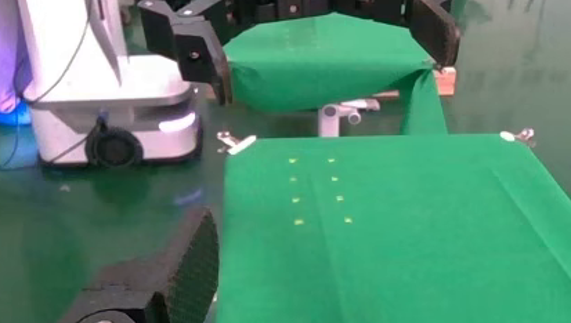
Is the spot at pixel (430, 83) at less than 3 feet from the camera?
no
Looking at this photo, what's the depth of the spot at pixel (94, 25), in feet?
6.4 feet
The spot at pixel (564, 29) — depth, in feet?
10.5 feet
Let me check the distance from the spot at pixel (479, 122) to the spot at pixel (94, 25). Give it in feet.
4.8 feet
